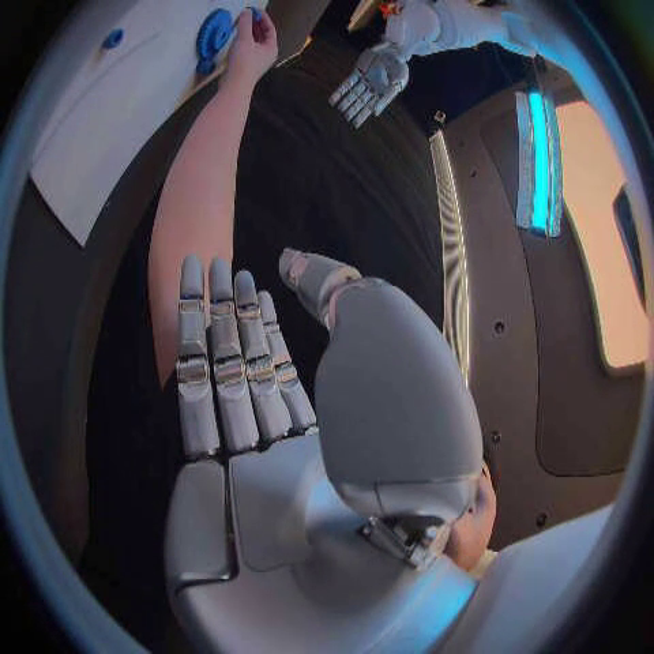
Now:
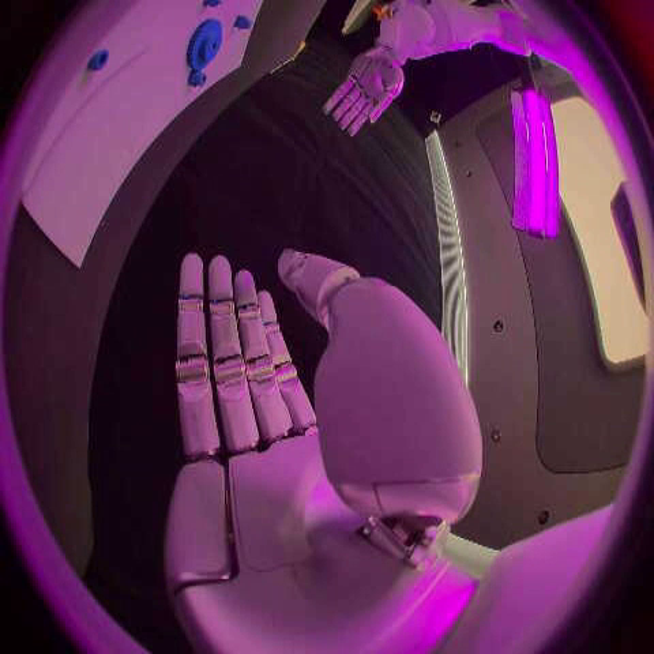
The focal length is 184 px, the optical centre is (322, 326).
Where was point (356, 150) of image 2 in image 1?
[360, 147]
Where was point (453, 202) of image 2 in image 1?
[456, 202]
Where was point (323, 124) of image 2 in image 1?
[328, 119]
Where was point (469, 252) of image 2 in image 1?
[471, 253]
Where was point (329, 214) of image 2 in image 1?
[332, 210]
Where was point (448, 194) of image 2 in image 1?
[452, 194]
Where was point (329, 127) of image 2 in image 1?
[333, 122]
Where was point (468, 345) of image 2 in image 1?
[469, 346]
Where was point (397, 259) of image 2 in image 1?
[399, 257]
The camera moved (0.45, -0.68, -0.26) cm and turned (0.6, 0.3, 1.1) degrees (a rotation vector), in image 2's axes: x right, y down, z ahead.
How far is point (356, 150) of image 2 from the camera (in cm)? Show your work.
In image 1: (360, 147)
Lens distortion: too large to triangulate
Estimated depth: about 100.3 cm
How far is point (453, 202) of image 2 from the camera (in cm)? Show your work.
In image 1: (456, 202)
Lens distortion: too large to triangulate
Estimated depth: about 147.6 cm
